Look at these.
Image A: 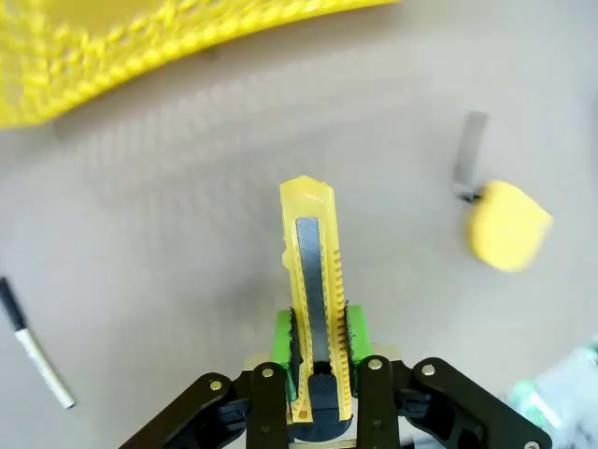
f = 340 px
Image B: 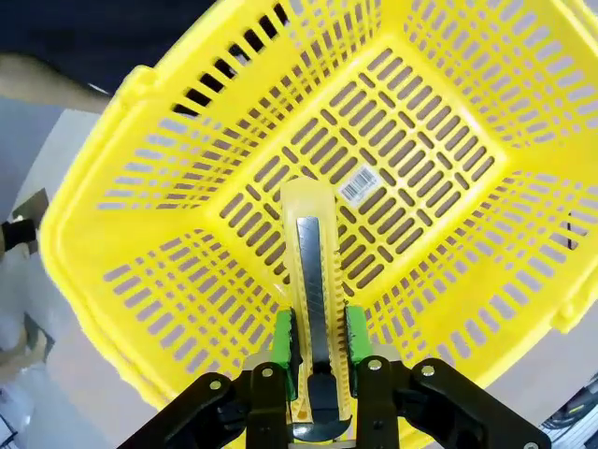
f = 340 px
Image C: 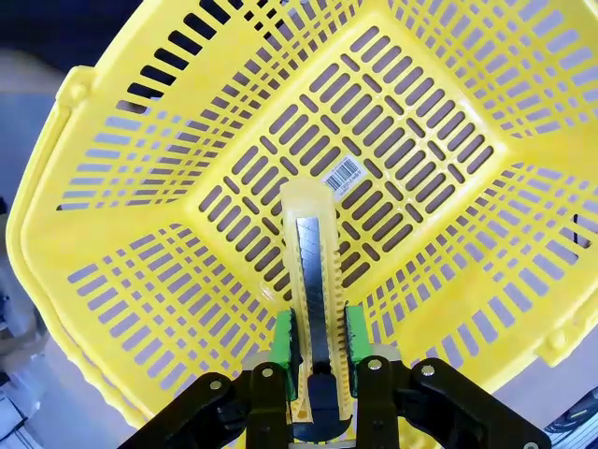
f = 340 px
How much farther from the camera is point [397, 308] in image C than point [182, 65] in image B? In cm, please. 9.2cm
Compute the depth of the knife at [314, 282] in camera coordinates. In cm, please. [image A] Roughly 13.3cm
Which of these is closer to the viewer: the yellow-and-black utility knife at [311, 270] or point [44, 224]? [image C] The yellow-and-black utility knife at [311, 270]
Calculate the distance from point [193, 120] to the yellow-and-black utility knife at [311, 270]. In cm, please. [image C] Roughly 16.0cm
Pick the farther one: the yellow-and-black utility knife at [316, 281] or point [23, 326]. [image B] Point [23, 326]
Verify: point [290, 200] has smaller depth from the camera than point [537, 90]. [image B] Yep
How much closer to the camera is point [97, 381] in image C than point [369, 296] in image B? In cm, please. 16.1cm
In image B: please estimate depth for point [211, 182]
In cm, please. Roughly 30.6cm
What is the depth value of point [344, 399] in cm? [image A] Roughly 14.0cm
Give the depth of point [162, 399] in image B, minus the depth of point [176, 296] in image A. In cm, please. -4.9cm
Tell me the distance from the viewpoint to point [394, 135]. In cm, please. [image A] Roughly 21.3cm
